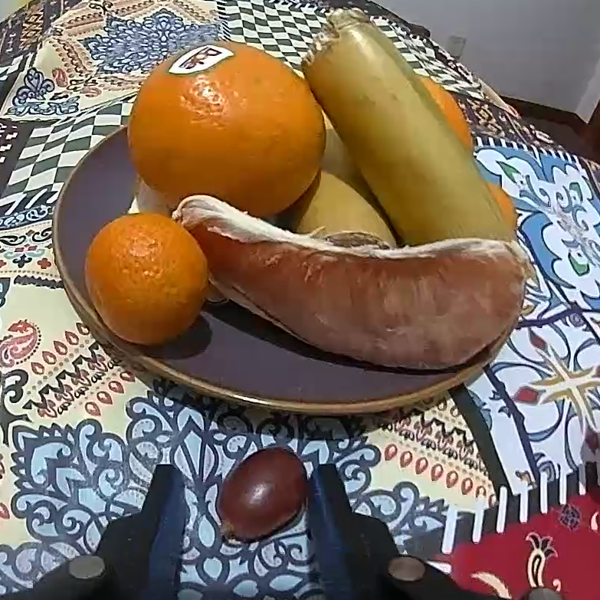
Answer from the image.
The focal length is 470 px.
Is the dark red date narrow enough to fit between gripper fingers that open to 5 cm?
yes
Which direction, right or left, gets the long green-yellow fruit at pixel (x=401, y=127) over to the dark plate at pixel (x=271, y=380)?
left
Imagine someone sliding the dark red date over to the long green-yellow fruit at pixel (x=401, y=127). Right or left, in the image?
right
As the frame is displayed, does the dark plate at pixel (x=271, y=380) sit down or up from the long green-yellow fruit at pixel (x=401, y=127)?
down
In the displayed image, does the long green-yellow fruit at pixel (x=401, y=127) lie down or up relative to the dark red date?
up
